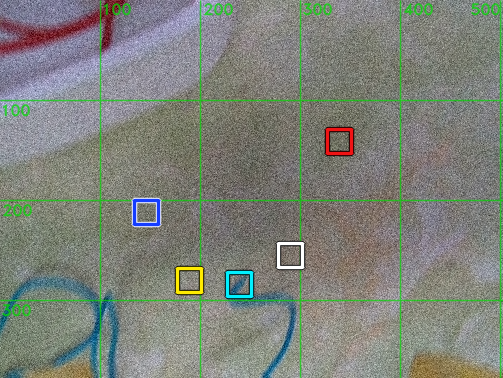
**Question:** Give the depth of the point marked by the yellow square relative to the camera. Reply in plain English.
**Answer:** The z-distance from the camera to the point marked by the yellow square is 0.175 m.

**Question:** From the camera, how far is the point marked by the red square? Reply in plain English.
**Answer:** Looking through the camera, the point marked by the red square is about 0.187 m away.

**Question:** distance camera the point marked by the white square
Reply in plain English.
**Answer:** The distance from the camera to the point marked by the white square is 0.177 m.

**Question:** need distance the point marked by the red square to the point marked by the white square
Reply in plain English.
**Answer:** Taking depth into account, the point marked by the red square and the point marked by the white square are 0.053 m apart.

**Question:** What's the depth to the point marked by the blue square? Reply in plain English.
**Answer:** As far as I can tell, the point marked by the blue square is 0.181 m from the camera.

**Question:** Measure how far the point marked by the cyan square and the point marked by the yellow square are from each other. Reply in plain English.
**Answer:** The Euclidean distance from the point marked by the cyan square to the point marked by the yellow square measures 0.021 m.

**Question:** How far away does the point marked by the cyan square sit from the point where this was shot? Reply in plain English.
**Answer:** The camera sees the point marked by the cyan square at a depth of 0.170 m.

